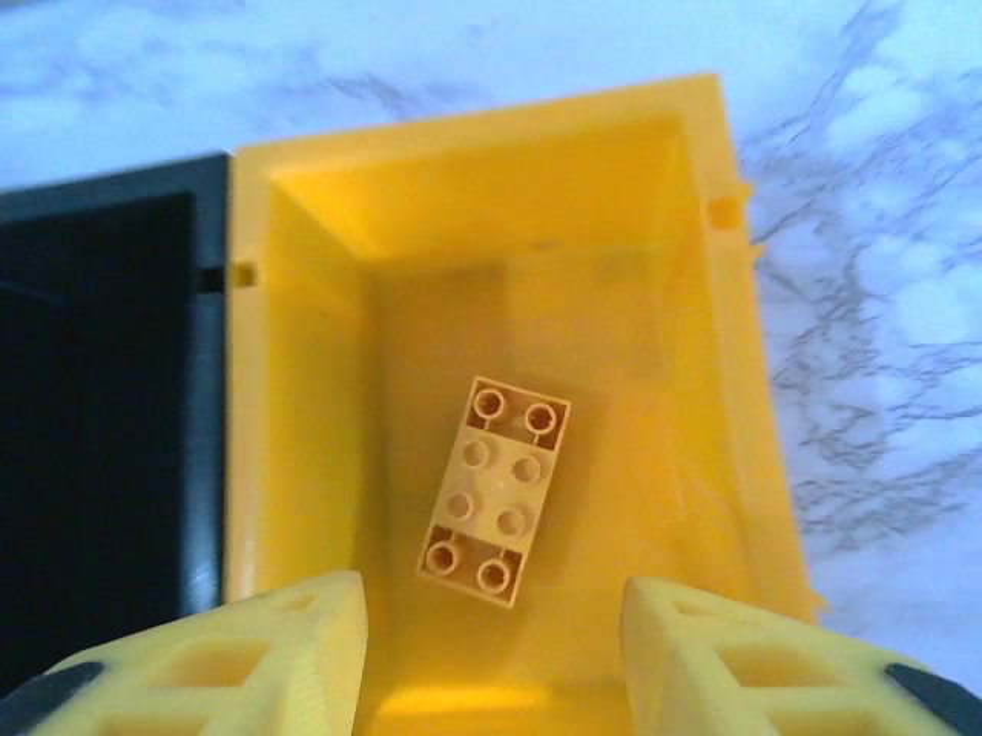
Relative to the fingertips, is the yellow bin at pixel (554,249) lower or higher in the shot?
higher
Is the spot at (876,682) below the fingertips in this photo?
yes
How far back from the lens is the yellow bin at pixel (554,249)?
21.0 cm
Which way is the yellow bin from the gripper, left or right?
right
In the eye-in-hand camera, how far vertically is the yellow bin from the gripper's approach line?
up 2.3 cm
